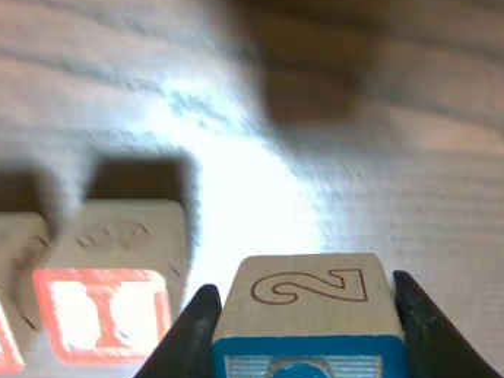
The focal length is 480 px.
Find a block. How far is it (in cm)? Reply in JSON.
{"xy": [307, 339], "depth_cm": 7.1}
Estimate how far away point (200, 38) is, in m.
0.117
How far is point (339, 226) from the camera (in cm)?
14.3
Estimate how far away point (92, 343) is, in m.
0.118
